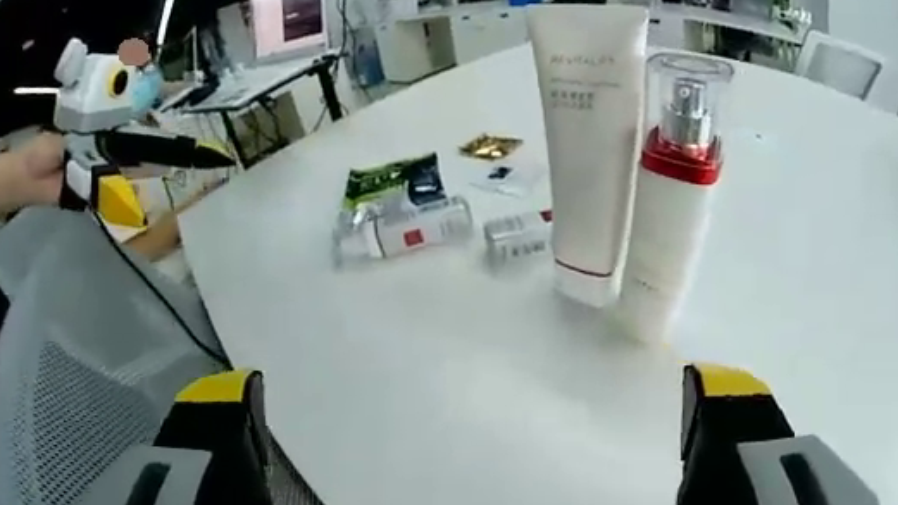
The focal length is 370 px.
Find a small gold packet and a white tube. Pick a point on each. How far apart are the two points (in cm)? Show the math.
Small gold packet: pixel (486, 147), depth: about 46.6 cm
White tube: pixel (590, 47), depth: about 15.0 cm
Difference in the image plane: about 3.7 cm
Depth difference = 46.6 - 15.0 = 31.6 cm
Distance = sqrt(difference in the image plane^2 + depth difference^2) = sqrt(3.7^2 + 31.6^2) = 31.8 cm
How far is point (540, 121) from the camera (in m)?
0.516
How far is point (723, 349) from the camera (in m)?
0.185
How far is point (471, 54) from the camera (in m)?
2.870
